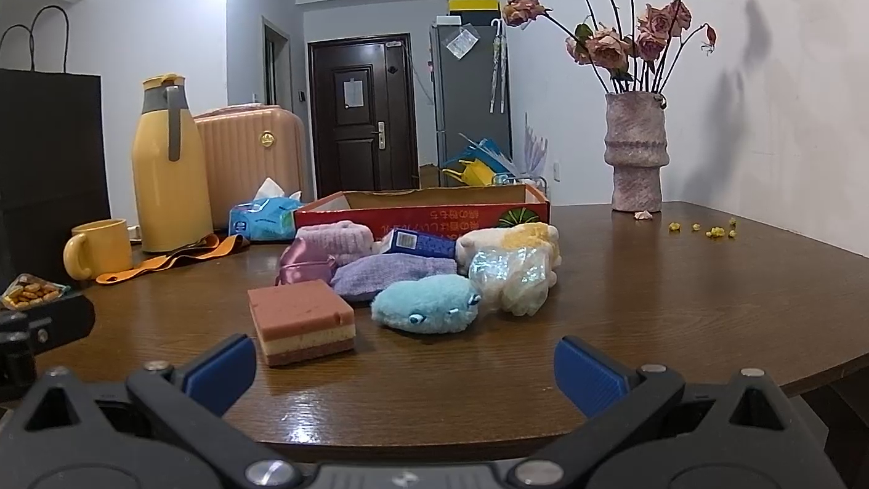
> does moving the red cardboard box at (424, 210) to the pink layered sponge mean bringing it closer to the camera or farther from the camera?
closer
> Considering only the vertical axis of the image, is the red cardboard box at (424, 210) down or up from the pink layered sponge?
up
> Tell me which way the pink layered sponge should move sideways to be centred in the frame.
right
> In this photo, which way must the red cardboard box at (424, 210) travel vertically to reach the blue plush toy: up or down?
down
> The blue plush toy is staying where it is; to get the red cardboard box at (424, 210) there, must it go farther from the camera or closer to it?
closer
